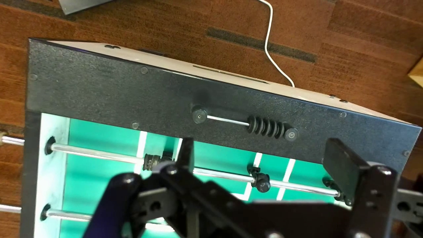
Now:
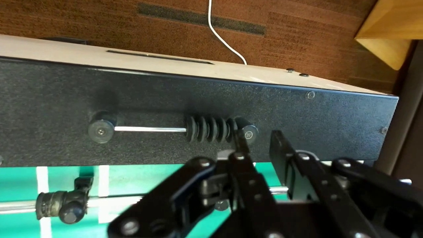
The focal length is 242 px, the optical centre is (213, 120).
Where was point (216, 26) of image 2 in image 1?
[271, 51]
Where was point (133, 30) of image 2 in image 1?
[199, 49]
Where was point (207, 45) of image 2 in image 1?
[261, 66]
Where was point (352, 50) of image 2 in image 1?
[403, 86]
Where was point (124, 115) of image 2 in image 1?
[210, 109]
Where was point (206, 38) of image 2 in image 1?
[260, 60]
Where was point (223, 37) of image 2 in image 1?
[276, 61]
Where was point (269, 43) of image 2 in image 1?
[318, 71]
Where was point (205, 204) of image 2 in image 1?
on the gripper
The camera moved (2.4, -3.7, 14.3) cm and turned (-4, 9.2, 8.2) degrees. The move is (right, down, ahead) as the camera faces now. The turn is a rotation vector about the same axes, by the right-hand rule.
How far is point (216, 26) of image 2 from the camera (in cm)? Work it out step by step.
In image 1: (271, 51)
Lens distortion: small
Corrected for the turn = (271, 51) rotated by (4, -9.2, -8.2) degrees = (221, 29)
Shift in x = 221 − 216 = 5 px, too small to triangulate
Estimated depth ≈ 116.3 cm
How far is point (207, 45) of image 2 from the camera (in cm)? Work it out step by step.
In image 1: (261, 66)
Lens distortion: small
Corrected for the turn = (261, 66) rotated by (4, -9.2, -8.2) degrees = (213, 45)
Shift in x = 213 − 207 = 6 px, too small to triangulate
Estimated depth ≈ 116.9 cm
